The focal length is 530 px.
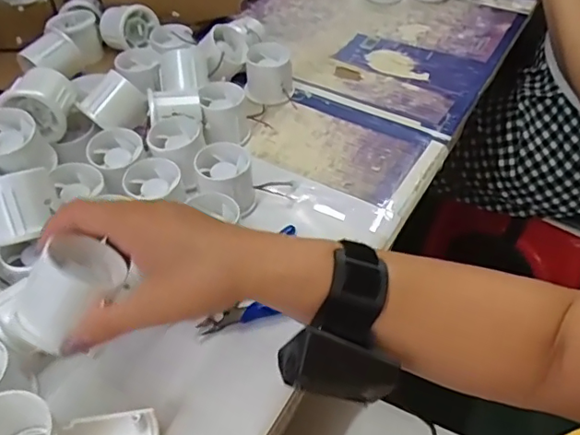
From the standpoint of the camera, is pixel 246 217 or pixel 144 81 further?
pixel 144 81

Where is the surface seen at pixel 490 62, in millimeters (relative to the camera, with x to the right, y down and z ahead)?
(262, -203, 699)

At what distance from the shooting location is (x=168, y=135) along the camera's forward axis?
51.8cm

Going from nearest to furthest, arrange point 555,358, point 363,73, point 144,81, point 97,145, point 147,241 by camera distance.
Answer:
1. point 147,241
2. point 555,358
3. point 97,145
4. point 144,81
5. point 363,73

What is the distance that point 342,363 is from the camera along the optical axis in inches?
12.02

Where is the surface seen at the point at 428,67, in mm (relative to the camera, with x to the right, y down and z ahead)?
(176, -191, 680)

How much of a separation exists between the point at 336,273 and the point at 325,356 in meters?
0.048

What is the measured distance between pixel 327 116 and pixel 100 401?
1.239ft

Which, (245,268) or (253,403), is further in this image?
(253,403)

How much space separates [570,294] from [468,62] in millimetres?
431

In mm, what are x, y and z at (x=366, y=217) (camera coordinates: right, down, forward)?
(71, 0, 499)

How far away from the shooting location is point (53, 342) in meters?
0.311

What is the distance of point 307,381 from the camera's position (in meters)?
0.294

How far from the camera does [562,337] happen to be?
32.9 centimetres

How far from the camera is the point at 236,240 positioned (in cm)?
31.2

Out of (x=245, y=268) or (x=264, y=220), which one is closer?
(x=245, y=268)

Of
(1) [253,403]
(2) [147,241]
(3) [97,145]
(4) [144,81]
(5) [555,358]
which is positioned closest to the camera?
(2) [147,241]

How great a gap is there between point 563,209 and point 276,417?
63.7cm

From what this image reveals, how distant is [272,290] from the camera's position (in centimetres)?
30.7

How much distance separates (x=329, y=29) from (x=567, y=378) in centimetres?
57.6

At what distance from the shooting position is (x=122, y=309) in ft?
0.993

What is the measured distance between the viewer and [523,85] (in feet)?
2.821

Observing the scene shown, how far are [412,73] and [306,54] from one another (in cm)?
14.0
